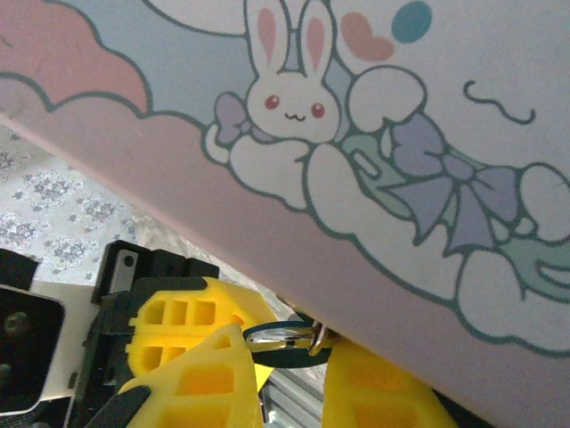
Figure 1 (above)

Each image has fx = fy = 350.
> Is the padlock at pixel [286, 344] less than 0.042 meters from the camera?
no
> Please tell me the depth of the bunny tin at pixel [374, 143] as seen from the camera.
0.055 meters
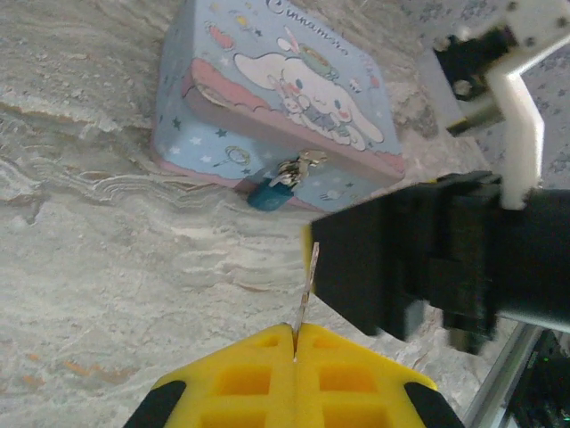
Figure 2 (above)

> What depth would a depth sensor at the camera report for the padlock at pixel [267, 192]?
0.245 meters
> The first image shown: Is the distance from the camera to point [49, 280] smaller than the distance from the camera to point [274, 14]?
no
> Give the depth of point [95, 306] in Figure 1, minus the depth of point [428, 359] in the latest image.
-0.122 meters
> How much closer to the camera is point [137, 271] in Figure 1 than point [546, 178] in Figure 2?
0.424 meters
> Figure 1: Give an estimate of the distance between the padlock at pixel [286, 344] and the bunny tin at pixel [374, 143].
0.052 meters
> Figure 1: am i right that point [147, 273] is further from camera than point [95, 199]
no
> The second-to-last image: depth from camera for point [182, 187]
0.058 meters
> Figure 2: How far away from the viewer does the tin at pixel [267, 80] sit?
0.207 meters
